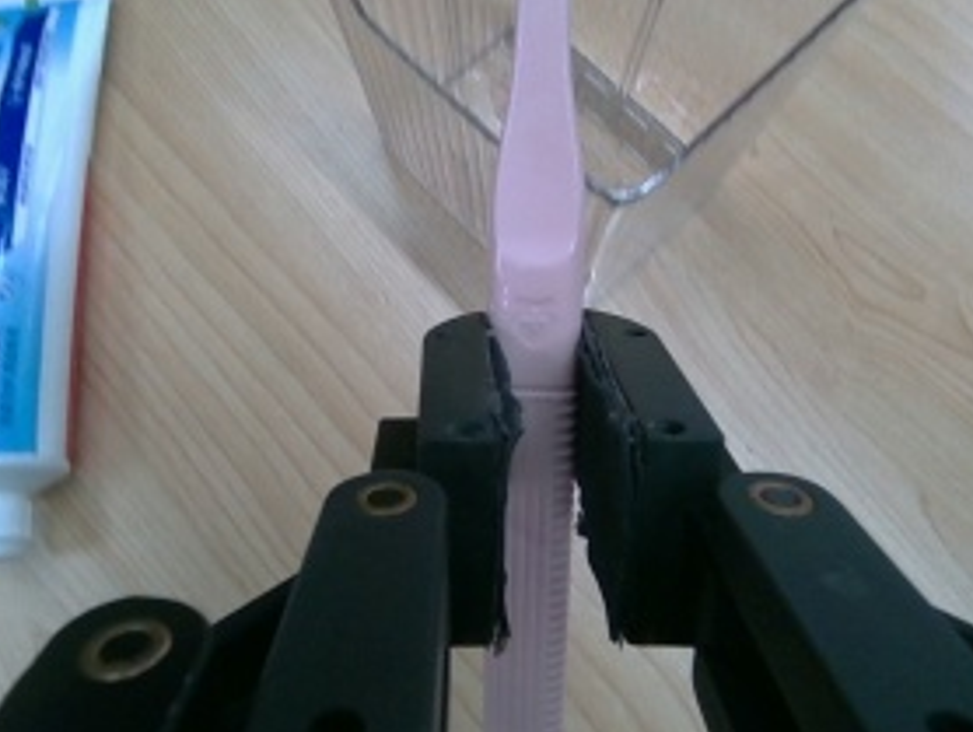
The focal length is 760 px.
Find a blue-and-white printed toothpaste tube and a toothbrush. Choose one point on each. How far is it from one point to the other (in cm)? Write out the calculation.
Blue-and-white printed toothpaste tube: at (33, 33), depth ~ 27.5 cm
Toothbrush: at (537, 288), depth ~ 9.4 cm
Gap across the image ~ 19.6 cm
Depth gap = 27.5 - 9.4 = 18.1 cm
Distance = sqrt(gap across the image**2 + depth gap**2) = sqrt(19.6**2 + 18.1**2) = 26.7 cm
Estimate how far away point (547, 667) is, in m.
0.11
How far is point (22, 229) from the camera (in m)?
0.24
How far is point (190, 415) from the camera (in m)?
0.25
